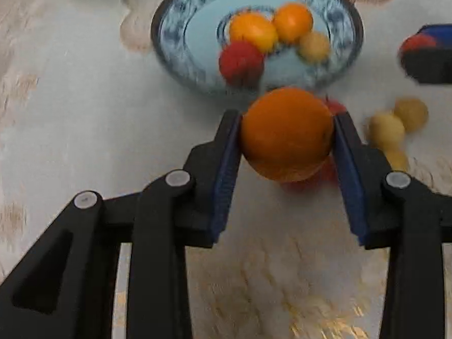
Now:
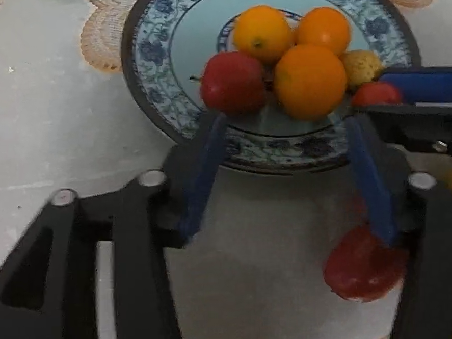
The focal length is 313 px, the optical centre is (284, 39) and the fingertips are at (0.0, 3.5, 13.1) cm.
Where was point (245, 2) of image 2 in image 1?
[239, 4]
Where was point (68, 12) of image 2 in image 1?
[108, 14]
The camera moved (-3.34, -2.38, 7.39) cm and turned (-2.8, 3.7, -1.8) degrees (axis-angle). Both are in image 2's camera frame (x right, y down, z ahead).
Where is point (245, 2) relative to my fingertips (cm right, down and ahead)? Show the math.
In image 1: (239, 4)
Lens distortion: small
Without the rotation = (239, 4) rotated by (2.8, -3.7, 1.8) degrees = (219, -14)
Disparity in x = 219 − 245 = -26 px
Pixels from centre = 219 − 284 = -65 px
Depth = (focal length × move right − pixels from centre × move ahead) ÷ disparity = (313 × (-3.34) − (-65) × 7.39) ÷ (-26) = (-1045.42 − (-480.35)) ÷ (-26) = -565.07 ÷ (-26) = 21.7 cm
Right of the camera = (x − centre x) × depth ÷ focal length = (245 − 284) × 21.7 ÷ 313 = -2.7 cm
Down from the camera = (y − centre y) × depth ÷ focal length = (2 − 39) × 21.7 ÷ 313 = -2.6 cm
Offset = (right, down, depth) − fingertips = (-2.7, -2.6, 21.7) − (0.0, 3.5, 13.1) = (-2.7, -6.1, 8.6) cm
Between the fingers? no
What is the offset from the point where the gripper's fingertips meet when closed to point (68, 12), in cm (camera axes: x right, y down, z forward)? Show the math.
In image 1: (108, 14)
Lens distortion: large, but it has little effect on this depth
Without the rotation = (108, 14) rotated by (2.8, -3.7, 1.8) degrees = (80, -9)
Disparity in y = -9 − 12 = -21 px
Pixels from centre = -9 − 39 = -48 px
Depth = (focal length × move down − pixels from centre × move ahead) ÷ disparity = (313 × (-2.38) − (-48) × 7.39) ÷ (-21) = (-744.94 − (-354.72)) ÷ (-21) = -390.22 ÷ (-21) = 18.6 cm
Right of the camera ≈ -15.6 cm
Down from the camera ≈ -1.9 cm
Offset = (right, down, depth) − fingertips = (-15.6, -1.9, 18.6) − (0.0, 3.5, 13.1) = (-15.6, -5.4, 5.5) cm
Between the fingers? no
